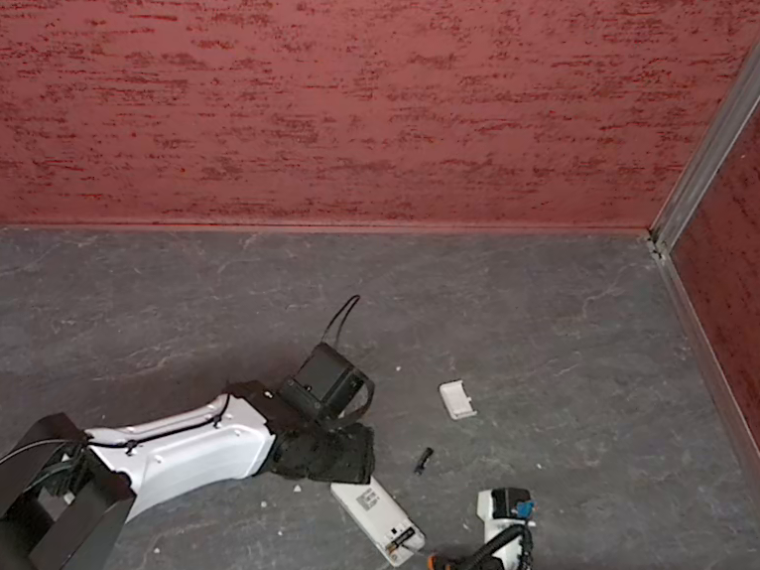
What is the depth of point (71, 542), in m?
0.47
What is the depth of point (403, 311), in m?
1.13
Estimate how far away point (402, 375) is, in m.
1.05
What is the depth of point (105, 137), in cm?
112.3
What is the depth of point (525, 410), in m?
1.02
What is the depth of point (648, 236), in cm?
127.0
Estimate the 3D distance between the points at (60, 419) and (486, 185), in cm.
88.8
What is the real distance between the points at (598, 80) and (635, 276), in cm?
33.5
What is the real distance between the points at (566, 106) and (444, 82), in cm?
19.4
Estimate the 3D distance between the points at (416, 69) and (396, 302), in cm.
35.5
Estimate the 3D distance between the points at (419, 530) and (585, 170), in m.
0.66
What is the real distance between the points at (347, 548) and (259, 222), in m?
0.60
